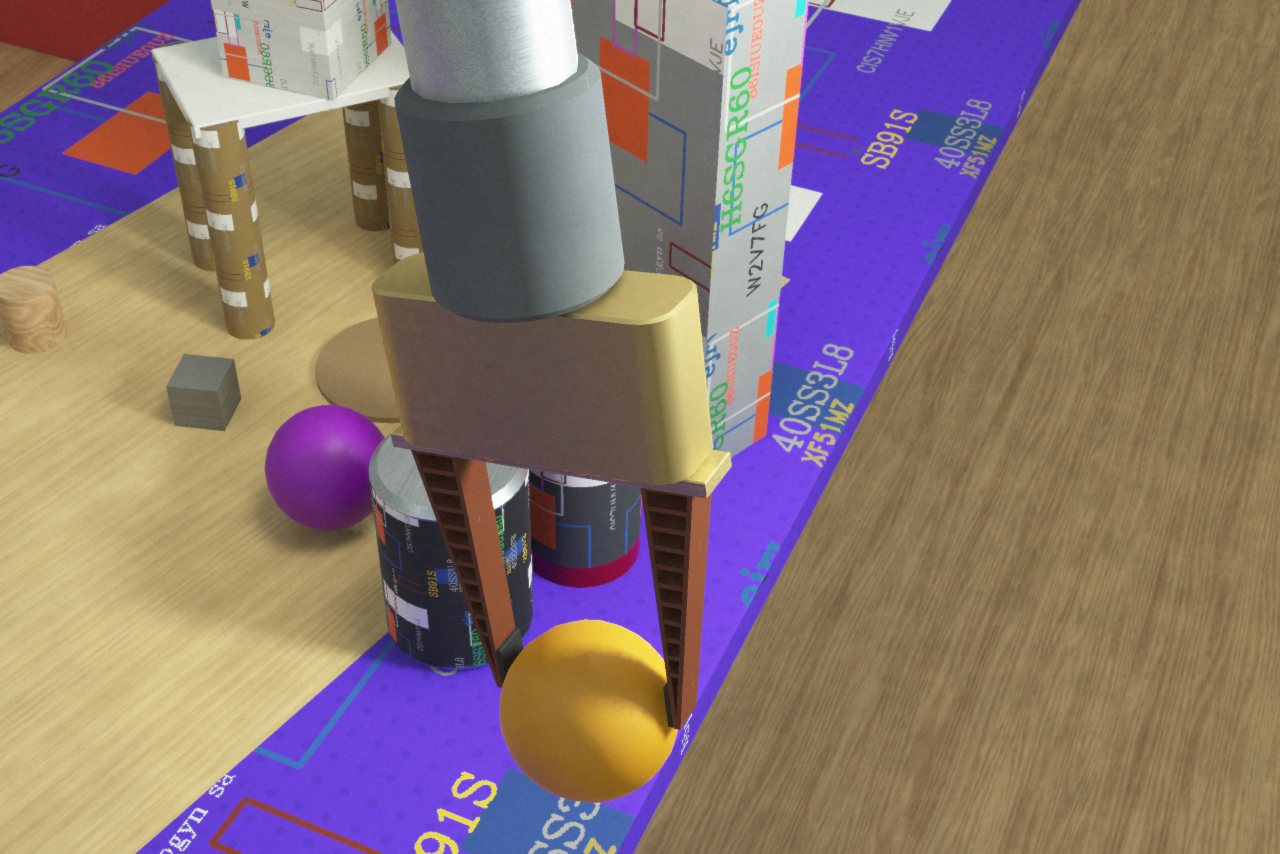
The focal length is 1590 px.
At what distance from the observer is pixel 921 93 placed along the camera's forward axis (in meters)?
1.23

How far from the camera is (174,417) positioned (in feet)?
3.00

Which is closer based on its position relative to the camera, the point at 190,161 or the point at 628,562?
the point at 628,562

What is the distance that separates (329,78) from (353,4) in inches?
1.77

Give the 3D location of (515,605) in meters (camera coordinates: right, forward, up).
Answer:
(-0.061, 0.773, -0.087)

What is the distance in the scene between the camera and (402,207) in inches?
38.45

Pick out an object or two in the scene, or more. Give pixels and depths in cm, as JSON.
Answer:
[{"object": "ball", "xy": [323, 466], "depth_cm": 81.2}, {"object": "cylinder", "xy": [31, 310], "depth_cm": 94.7}]

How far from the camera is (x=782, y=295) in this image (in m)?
1.03

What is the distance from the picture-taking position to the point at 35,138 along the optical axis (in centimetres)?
115.5

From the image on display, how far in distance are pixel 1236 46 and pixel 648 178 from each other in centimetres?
289.4

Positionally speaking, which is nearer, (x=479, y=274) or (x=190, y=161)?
(x=479, y=274)

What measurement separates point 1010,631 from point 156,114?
132.5 cm

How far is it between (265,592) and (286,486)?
56 mm

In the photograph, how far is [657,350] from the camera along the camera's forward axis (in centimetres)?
47.0

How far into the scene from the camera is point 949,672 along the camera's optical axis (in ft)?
6.63

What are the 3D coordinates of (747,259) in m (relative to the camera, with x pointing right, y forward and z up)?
(0.055, 0.817, 0.086)

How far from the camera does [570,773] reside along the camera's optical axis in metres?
0.55

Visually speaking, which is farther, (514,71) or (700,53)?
(700,53)
